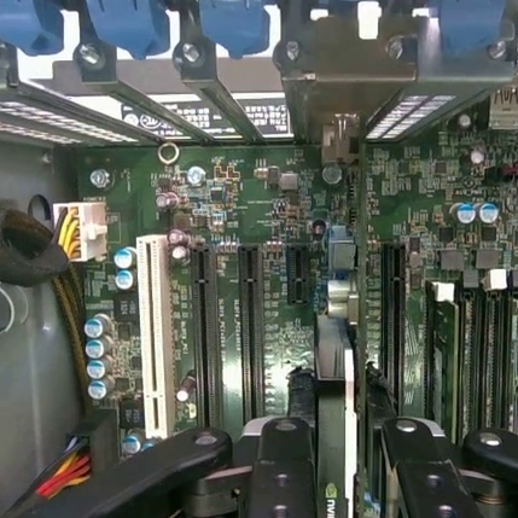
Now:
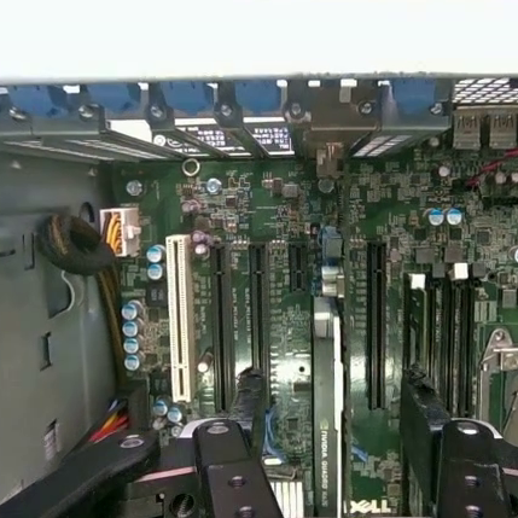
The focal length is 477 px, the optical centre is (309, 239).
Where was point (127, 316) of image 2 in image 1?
[91, 334]
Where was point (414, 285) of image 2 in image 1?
[441, 296]
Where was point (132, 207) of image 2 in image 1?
[97, 201]
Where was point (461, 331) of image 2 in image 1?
[496, 352]
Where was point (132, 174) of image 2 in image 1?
[97, 162]
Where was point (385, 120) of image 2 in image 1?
[423, 67]
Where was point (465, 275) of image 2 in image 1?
[503, 285]
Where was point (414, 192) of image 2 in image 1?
[439, 183]
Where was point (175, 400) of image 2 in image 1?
[149, 435]
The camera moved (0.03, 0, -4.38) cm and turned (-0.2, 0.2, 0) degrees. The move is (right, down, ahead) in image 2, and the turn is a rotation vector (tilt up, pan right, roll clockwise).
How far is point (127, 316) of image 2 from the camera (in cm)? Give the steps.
In image 1: (91, 334)
Lens distortion: small
With the camera's turn undone = (91, 334) rotated by (0.2, -0.2, 0) degrees = (89, 332)
Shift in x = 89 - 127 = -38 px
Pixels from centre = 89 - 309 = -220 px
Depth = (focal length * move right - pixels from centre * move ahead) / shift = (477 * 0.03 - (-220) * (-4.38)) / (-38) = (14.31 - 963.6) / (-38) = -949.29 / (-38) = 25.0 cm
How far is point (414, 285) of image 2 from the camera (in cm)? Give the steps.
In image 1: (441, 296)
Lens distortion: small
With the camera's turn undone = (441, 296) rotated by (0.2, -0.2, 0) degrees = (439, 294)
Shift in x = 439 - 414 = 25 px
Pixels from centre = 439 - 309 = 130 px
Depth = (focal length * move right - pixels from centre * move ahead) / shift = (477 * 0.03 - 130 * (-4.38)) / 25 = (14.31 - (-569.4)) / 25 = 583.71 / 25 = 23.3 cm
